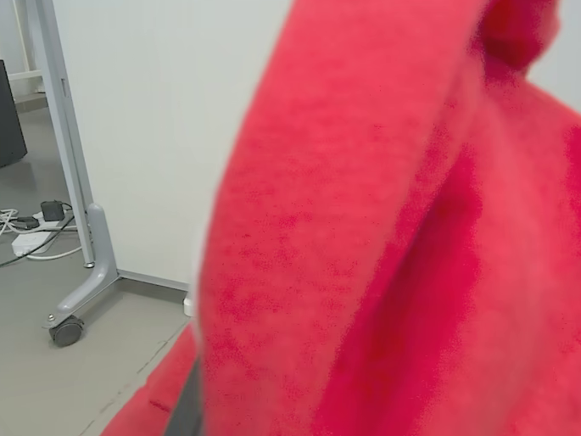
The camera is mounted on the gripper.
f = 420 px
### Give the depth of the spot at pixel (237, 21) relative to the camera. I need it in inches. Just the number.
25.0

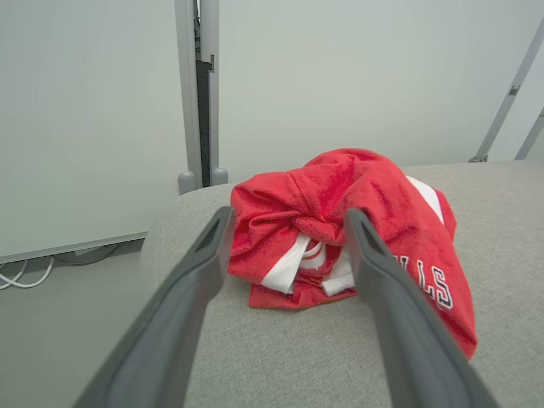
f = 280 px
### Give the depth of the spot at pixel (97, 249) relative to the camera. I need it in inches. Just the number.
30.2

